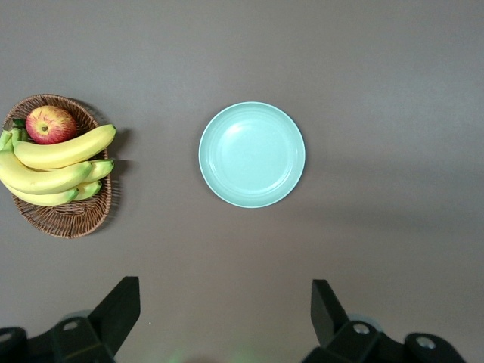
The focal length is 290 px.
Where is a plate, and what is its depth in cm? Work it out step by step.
Location: (251, 150)
Edge pixels: (199, 154), (305, 154)
Size in pixels = 305 − 199 = 106 px
Real size ≈ 20.0 cm
Depth = focal length × real size / size in pixels = 290 × 20.0 / 106 = 54.7 cm
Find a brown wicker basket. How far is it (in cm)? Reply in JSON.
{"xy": [72, 219], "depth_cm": 60.5}
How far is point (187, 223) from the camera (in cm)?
61.0
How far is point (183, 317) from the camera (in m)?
0.655
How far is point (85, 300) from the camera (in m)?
0.657
